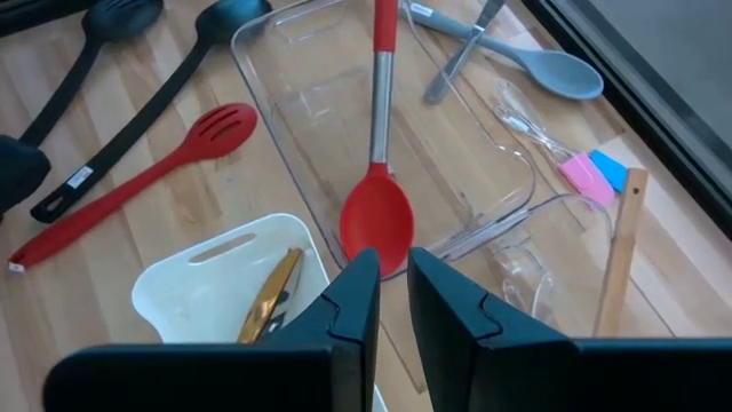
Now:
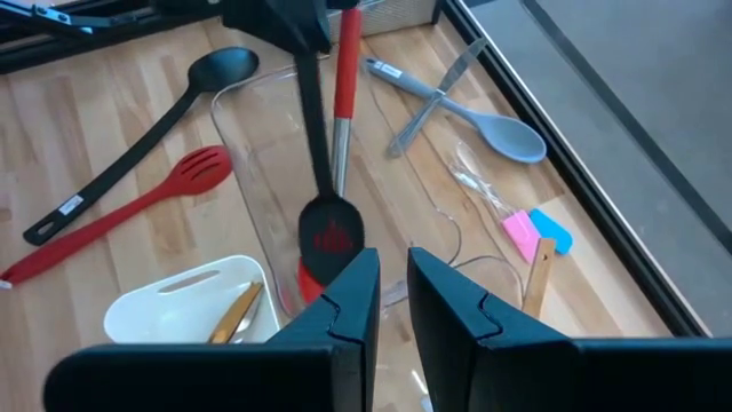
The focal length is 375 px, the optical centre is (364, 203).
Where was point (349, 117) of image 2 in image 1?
[391, 51]
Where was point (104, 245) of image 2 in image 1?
[121, 219]
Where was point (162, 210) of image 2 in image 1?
[182, 176]
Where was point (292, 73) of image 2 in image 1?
[310, 20]
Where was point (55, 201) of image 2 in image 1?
[62, 175]
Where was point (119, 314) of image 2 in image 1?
[147, 289]
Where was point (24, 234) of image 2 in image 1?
[32, 211]
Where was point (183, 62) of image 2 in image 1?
[189, 14]
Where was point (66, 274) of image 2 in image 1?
[82, 252]
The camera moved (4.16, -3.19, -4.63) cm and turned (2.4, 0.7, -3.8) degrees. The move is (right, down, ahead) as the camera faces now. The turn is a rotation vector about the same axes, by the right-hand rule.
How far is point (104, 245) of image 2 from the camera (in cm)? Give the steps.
In image 1: (121, 219)
Lens distortion: small
With the camera's turn undone = (121, 219) rotated by (-2.4, -0.7, 3.8) degrees = (113, 218)
Disparity in y = 218 - 245 = -27 px
Pixels from centre = 218 - 203 = 15 px
Depth = (focal length · move down - pixels from centre · move ahead) / disparity = (375 · (-3.19) - 15 · (-4.63)) / (-27) = (-1196.25 - (-69.45)) / (-27) = -1126.8 / (-27) = 41.7 cm
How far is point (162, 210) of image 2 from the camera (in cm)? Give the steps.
In image 1: (182, 176)
Lens distortion: small
With the camera's turn undone = (182, 176) rotated by (-2.4, -0.7, 3.8) degrees = (179, 179)
Disparity in y = 179 - 210 = -31 px
Pixels from centre = 179 - 203 = -24 px
Depth = (focal length · move down - pixels from centre · move ahead) / disparity = (375 · (-3.19) - (-24) · (-4.63)) / (-31) = (-1196.25 - 111.12) / (-31) = -1307.37 / (-31) = 42.2 cm
